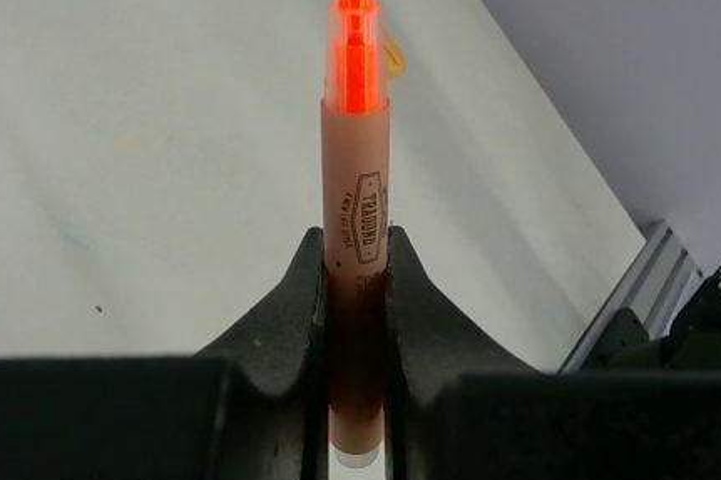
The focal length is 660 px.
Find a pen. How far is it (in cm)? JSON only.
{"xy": [357, 77], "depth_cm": 9.7}
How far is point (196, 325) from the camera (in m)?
0.338
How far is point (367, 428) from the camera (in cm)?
12.1
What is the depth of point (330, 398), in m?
0.119
